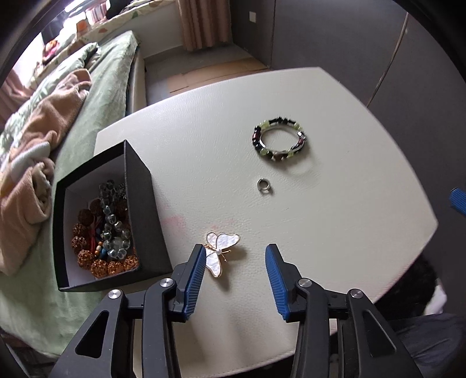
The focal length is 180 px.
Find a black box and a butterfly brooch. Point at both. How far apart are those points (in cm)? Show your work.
Black box: at (118, 163), depth: about 14.5 cm
Butterfly brooch: at (220, 242), depth: about 15.2 cm
Gap across the image: about 12.4 cm
Depth gap = 15.2 - 14.5 = 0.7 cm
Straight-line distance = sqrt(gap across the image^2 + depth gap^2) = sqrt(12.4^2 + 0.7^2) = 12.4 cm
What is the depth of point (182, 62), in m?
1.071
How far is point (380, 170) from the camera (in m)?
0.170
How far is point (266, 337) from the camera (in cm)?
11.9
